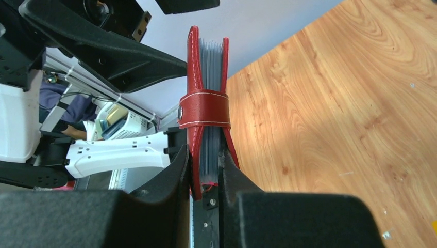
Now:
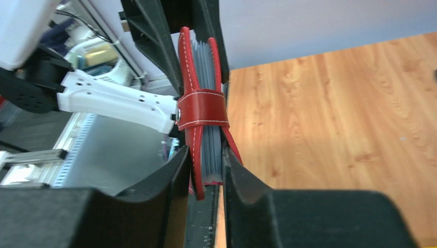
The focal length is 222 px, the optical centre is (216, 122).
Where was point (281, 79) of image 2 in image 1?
[270, 72]
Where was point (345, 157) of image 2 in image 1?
[353, 129]
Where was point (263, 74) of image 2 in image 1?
[252, 73]
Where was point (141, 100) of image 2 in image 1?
[134, 146]
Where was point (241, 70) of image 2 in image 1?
[232, 78]
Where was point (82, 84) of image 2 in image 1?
[82, 151]
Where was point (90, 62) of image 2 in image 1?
[111, 121]
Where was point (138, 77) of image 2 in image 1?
[150, 120]
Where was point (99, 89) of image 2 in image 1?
[97, 150]
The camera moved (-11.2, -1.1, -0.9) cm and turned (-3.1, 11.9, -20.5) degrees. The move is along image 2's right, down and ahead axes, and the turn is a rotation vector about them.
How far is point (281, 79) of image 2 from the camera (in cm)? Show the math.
Same point in image 1: (270, 72)
Lens distortion: small
Without the rotation = (270, 72) rotated by (3.1, -11.9, 20.5) degrees = (240, 75)
Disparity in x = 240 - 281 = -41 px
Pixels from centre = 240 - 216 = 24 px
Depth = (focal length * move right - pixels from centre * move ahead) / disparity = (222 * (-11.2) - 24 * (-0.9)) / (-41) = (-2486.4 - (-21.6)) / (-41) = -2464.8 / (-41) = 60.1 cm
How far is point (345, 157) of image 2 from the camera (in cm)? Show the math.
Same point in image 1: (353, 129)
Lens distortion: small
Without the rotation = (353, 129) rotated by (3.1, -11.9, 20.5) degrees = (288, 152)
Disparity in x = 288 - 345 = -57 px
Pixels from centre = 288 - 216 = 72 px
Depth = (focal length * move right - pixels from centre * move ahead) / disparity = (222 * (-11.2) - 72 * (-0.9)) / (-57) = (-2486.4 - (-64.8)) / (-57) = -2421.6 / (-57) = 42.5 cm
